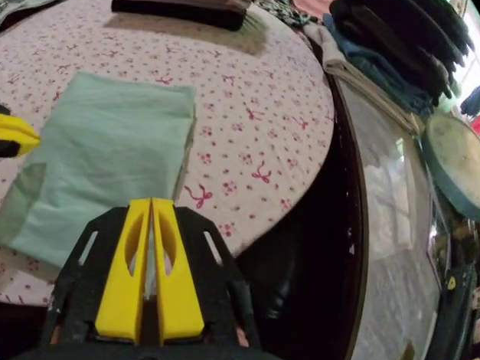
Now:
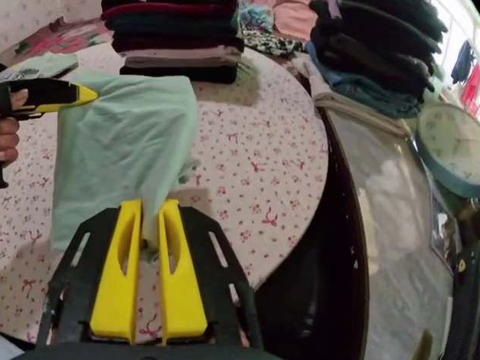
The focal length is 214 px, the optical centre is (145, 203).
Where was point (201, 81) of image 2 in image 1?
[201, 23]
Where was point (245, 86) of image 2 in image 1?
[250, 36]
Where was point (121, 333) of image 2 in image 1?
on the gripper
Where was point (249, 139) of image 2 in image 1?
[248, 85]
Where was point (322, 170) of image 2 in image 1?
[326, 136]
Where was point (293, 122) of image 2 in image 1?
[299, 82]
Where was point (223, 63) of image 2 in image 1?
[230, 7]
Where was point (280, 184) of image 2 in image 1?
[278, 139]
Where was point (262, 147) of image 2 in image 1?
[262, 96]
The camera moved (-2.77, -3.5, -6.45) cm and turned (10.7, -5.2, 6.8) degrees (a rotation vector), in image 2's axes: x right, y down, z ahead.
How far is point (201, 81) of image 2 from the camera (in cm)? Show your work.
In image 1: (201, 23)
Lens distortion: too large to triangulate
Estimated depth ≈ 55.6 cm
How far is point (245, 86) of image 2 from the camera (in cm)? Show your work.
In image 1: (250, 36)
Lens distortion: too large to triangulate
Estimated depth ≈ 51.9 cm
